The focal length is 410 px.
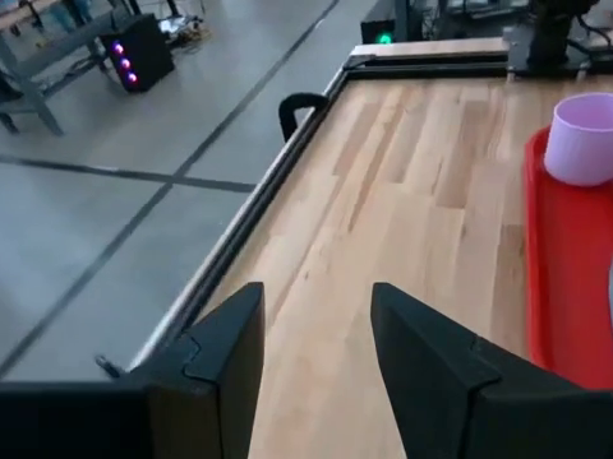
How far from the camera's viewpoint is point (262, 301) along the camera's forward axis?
0.10 metres

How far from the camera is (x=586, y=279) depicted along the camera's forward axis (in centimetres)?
44.4

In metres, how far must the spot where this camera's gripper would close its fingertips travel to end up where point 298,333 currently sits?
0.37

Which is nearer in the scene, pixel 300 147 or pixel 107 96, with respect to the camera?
pixel 300 147

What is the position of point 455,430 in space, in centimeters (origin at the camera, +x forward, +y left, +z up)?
(6.6, -2.3, -3.2)

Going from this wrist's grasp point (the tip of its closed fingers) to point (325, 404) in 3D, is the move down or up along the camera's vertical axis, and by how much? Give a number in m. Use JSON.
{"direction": "down", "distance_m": 0.151}

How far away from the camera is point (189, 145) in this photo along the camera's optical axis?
261.0 cm

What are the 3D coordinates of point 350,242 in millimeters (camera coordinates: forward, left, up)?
(553, -58, -18)

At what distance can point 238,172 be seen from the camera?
228.8 centimetres

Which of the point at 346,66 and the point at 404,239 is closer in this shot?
the point at 404,239

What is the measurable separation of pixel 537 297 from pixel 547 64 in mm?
530

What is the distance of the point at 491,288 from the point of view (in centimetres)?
46.2

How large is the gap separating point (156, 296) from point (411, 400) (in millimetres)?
1789

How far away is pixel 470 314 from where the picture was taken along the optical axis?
44.4cm

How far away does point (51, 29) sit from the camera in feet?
10.35

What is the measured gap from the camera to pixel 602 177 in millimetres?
521

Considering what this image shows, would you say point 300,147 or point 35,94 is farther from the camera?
point 35,94

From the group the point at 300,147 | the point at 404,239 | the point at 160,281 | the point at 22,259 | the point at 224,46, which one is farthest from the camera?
the point at 224,46

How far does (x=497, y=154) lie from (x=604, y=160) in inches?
5.76

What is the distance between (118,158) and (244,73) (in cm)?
127.2

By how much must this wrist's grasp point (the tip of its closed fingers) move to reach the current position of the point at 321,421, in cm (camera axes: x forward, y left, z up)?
(28.2, -0.9, -16.3)

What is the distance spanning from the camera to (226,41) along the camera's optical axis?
3932mm

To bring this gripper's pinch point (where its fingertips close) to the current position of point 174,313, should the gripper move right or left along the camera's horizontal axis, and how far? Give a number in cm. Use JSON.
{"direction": "left", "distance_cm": 16.9}

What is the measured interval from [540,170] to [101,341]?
5.331 ft

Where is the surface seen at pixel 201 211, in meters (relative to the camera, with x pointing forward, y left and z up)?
(2.093, 0.540, 0.094)

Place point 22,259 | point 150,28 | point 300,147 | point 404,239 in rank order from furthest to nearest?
point 150,28 > point 22,259 > point 300,147 > point 404,239

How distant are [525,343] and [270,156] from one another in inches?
80.98
